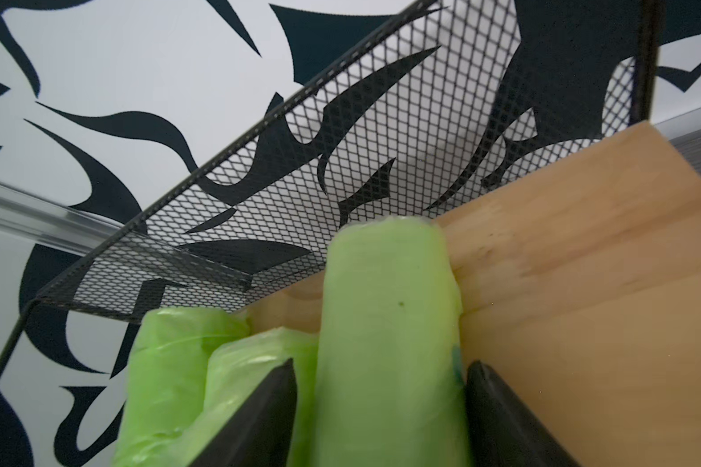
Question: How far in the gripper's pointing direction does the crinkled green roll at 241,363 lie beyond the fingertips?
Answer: approx. 1.0 centimetres

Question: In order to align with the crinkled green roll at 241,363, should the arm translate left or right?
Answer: left

